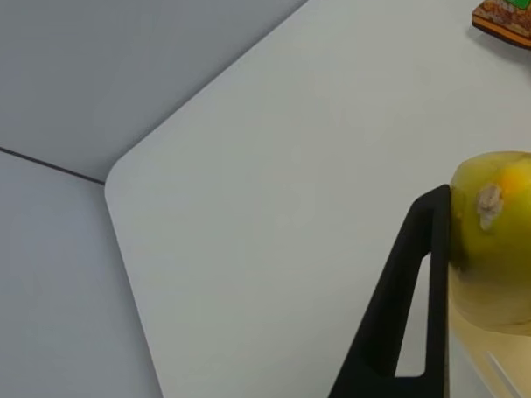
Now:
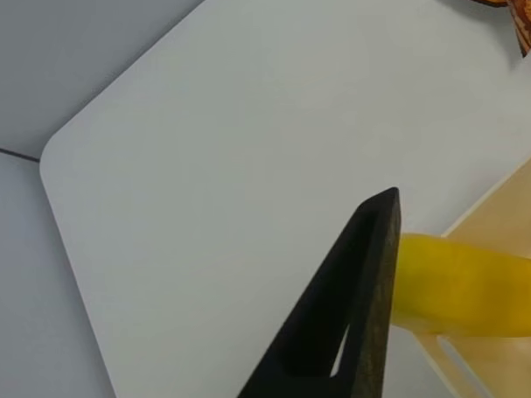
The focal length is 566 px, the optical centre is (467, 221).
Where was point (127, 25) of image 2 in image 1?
[191, 62]
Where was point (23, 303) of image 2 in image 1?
[87, 314]
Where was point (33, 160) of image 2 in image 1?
[99, 182]
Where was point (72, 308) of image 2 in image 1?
[128, 320]
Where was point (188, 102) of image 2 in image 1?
[243, 132]
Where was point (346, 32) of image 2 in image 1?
[392, 71]
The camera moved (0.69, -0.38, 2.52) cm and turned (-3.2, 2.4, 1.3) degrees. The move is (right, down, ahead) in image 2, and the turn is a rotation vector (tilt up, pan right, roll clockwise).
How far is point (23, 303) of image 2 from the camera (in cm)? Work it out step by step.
In image 1: (87, 314)
Lens distortion: too large to triangulate
Depth ≈ 41.3 cm
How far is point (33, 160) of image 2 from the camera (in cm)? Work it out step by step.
In image 1: (99, 182)
Lens distortion: too large to triangulate
Depth ≈ 50.8 cm
